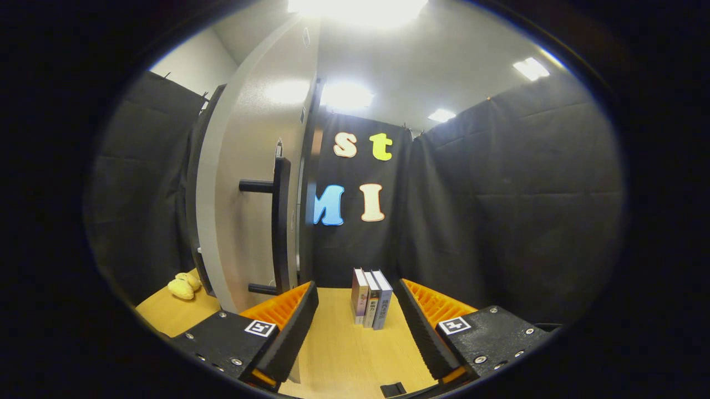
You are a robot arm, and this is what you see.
> I'd like the distance from the camera to the spot at (368, 266).
1220 millimetres
> Camera distance of the spot at (324, 142)?
1116 millimetres
> Guess how far the spot at (481, 122) is from the lens.
683 millimetres
